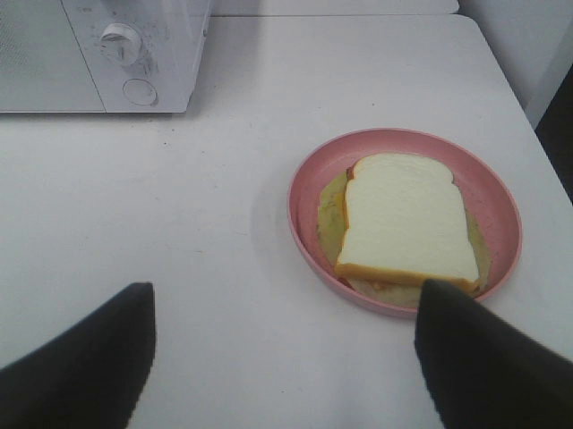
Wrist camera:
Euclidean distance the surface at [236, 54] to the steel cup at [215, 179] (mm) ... not in this picture
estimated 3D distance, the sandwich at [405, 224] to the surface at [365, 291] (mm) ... 64
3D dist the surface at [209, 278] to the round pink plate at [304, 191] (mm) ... 124
